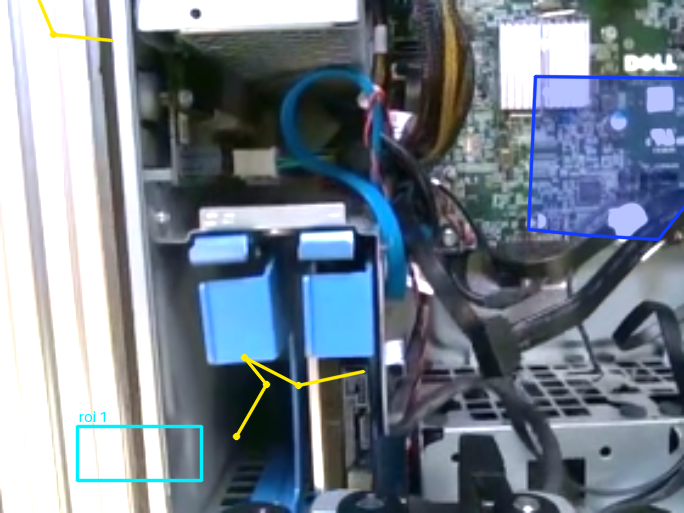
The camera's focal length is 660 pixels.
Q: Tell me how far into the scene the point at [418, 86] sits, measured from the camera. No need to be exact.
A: 12 inches
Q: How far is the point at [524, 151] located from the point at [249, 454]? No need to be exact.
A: 8 inches
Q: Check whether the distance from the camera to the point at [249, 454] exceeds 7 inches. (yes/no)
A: Yes
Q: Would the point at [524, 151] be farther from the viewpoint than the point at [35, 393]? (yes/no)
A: No
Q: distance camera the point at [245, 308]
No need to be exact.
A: 8 inches
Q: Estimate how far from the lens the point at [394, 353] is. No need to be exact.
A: 10 inches
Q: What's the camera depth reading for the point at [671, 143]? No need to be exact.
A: 13 inches
